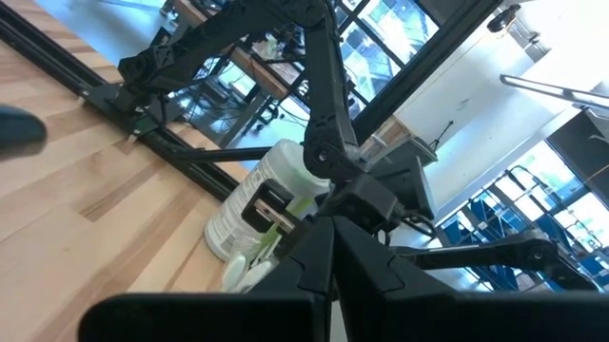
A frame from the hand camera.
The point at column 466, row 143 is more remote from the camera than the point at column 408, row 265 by 4.3 metres.
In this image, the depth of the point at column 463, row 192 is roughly 4.5 metres.
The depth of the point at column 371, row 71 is 4.4 metres.
